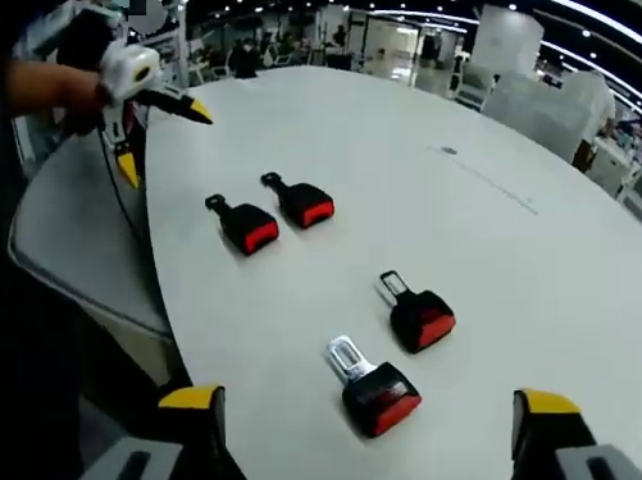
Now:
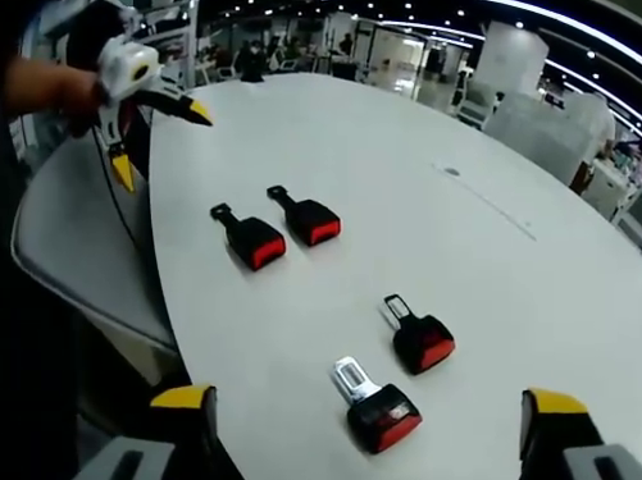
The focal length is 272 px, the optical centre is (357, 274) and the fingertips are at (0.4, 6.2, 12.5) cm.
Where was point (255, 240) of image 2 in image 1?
[248, 225]
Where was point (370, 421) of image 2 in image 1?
[366, 402]
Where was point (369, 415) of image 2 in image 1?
[365, 395]
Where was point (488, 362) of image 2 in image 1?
[489, 339]
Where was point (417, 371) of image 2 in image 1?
[415, 350]
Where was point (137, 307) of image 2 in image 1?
[135, 299]
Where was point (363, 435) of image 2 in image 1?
[359, 418]
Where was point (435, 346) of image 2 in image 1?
[433, 322]
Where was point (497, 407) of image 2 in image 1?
[499, 386]
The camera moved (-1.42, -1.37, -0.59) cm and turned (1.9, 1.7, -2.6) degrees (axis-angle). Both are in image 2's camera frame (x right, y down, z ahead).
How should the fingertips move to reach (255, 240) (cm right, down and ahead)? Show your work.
Match in image 1: (248, 225)
Lens distortion: too large to triangulate
Estimated depth ≈ 29.2 cm
Right of the camera ≈ -11.5 cm
Down from the camera ≈ -3.9 cm
Offset = (right, down, depth) - fingertips = (-11.5, -3.9, 29.2) - (0.4, 6.2, 12.5) = (-11.9, -10.1, 16.7) cm
Between the fingers? no
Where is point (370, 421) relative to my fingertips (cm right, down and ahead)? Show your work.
Match in image 1: (366, 402)
Lens distortion: too large to triangulate
Estimated depth ≈ 18.6 cm
Right of the camera ≈ 1.0 cm
Down from the camera ≈ 11.3 cm
Offset = (right, down, depth) - fingertips = (1.0, 11.3, 18.6) - (0.4, 6.2, 12.5) = (0.6, 5.1, 6.1) cm
Between the fingers? no
